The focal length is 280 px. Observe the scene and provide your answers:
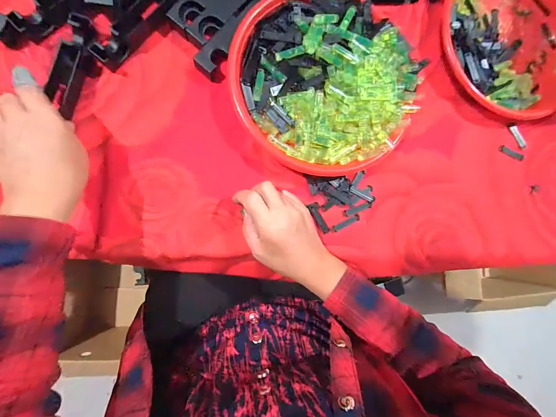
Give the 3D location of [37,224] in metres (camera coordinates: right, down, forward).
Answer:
(-0.216, 0.014, 0.246)

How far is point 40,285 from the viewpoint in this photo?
247 millimetres

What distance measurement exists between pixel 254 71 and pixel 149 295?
390 millimetres

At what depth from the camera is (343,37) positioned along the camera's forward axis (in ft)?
1.187

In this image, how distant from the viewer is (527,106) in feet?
1.433

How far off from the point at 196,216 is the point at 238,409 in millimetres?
222

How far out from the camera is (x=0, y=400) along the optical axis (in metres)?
0.220

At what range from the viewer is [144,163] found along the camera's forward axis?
0.354 metres

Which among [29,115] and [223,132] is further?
[223,132]

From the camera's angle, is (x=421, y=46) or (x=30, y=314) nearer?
(x=30, y=314)

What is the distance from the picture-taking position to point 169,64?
0.369 meters

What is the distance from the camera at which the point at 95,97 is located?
1.128 feet

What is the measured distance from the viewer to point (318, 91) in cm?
36.5

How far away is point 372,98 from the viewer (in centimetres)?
36.4

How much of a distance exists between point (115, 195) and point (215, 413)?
27.0cm

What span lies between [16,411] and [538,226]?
69.8 cm

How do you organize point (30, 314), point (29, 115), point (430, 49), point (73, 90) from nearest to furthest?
1. point (30, 314)
2. point (29, 115)
3. point (73, 90)
4. point (430, 49)

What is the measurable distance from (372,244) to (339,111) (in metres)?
0.194

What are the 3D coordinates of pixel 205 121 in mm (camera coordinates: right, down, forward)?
(-101, -120, 379)

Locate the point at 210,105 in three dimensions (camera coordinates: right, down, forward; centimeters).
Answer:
(-9.4, -14.3, 38.1)

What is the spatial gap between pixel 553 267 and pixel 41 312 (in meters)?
1.271

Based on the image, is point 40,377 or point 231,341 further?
point 231,341

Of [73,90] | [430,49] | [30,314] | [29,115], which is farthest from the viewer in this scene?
[430,49]
